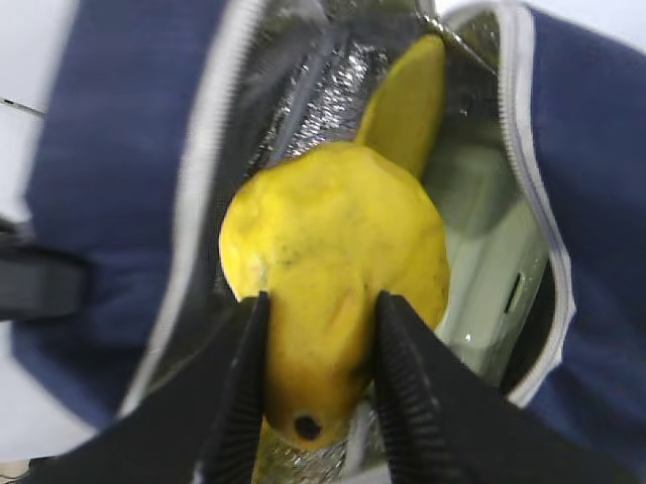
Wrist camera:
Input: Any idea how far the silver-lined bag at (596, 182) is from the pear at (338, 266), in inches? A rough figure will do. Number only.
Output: 3
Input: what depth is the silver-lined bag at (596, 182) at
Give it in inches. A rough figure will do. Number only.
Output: 6
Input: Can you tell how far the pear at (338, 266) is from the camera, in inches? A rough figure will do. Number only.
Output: 4
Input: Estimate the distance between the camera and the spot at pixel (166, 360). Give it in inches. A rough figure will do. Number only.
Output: 9
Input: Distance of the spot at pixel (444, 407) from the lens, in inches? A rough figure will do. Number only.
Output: 3
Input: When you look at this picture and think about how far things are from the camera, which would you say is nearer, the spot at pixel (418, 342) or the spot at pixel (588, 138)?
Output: spot at pixel (418, 342)
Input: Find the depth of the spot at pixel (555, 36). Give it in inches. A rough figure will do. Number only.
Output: 5
